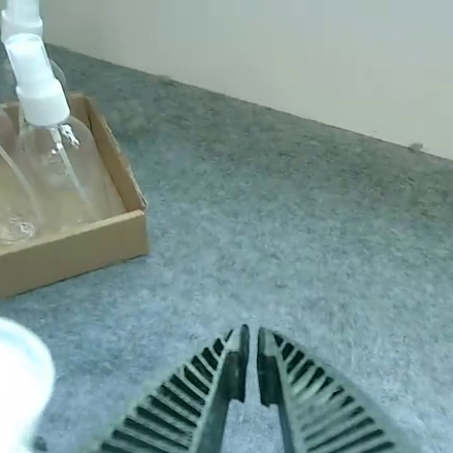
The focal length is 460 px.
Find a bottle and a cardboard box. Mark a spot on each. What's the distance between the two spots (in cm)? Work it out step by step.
Bottle: at (58, 152), depth ≈ 26.2 cm
Cardboard box: at (2, 272), depth ≈ 28.0 cm
Difference across the image ≈ 8.1 cm
Depth difference = 28.0 - 26.2 = 1.8 cm
Straight-line distance = √(difference across the image² + depth difference²) = √(8.1² + 1.8²) = 8.3 cm
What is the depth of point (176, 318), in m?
0.30
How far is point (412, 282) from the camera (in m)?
0.35
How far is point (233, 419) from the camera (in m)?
0.26
